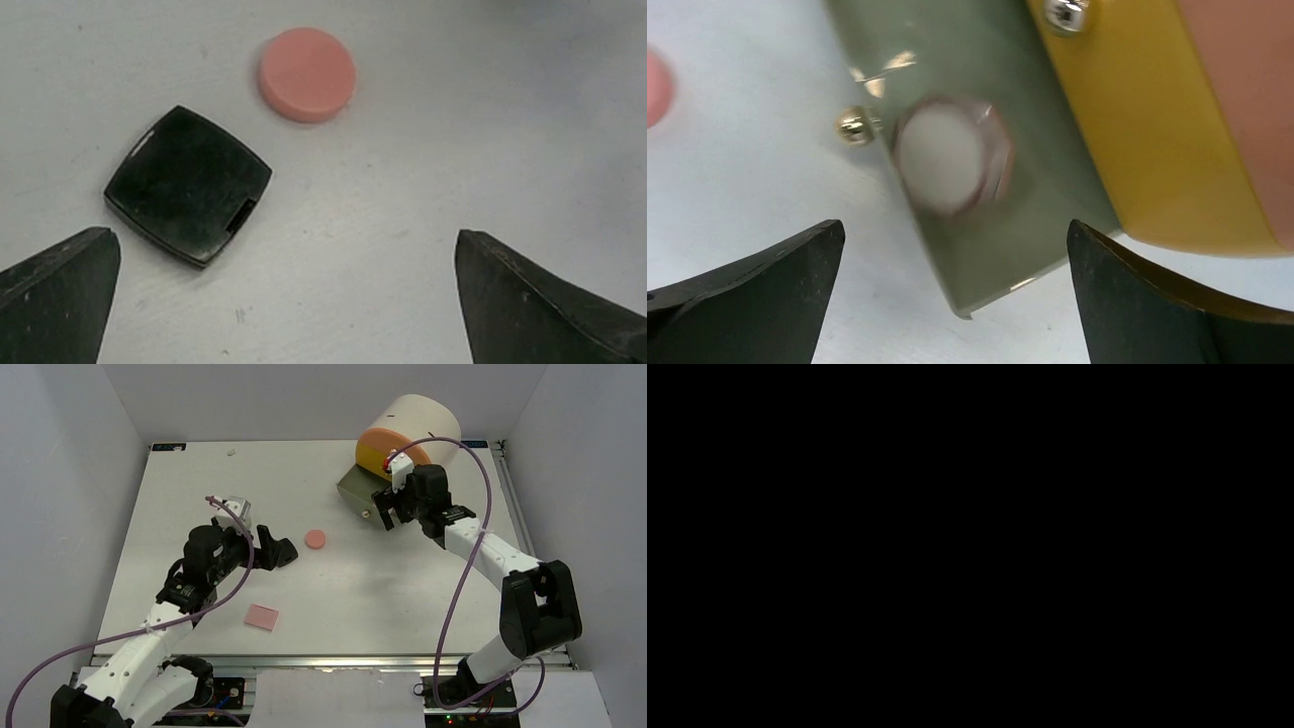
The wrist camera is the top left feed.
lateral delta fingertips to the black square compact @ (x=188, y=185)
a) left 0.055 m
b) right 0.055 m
a

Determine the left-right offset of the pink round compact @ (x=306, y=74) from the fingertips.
right 0.004 m

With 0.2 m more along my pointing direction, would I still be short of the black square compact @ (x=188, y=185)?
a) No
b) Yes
a

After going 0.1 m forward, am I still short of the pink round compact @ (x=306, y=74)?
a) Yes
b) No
a

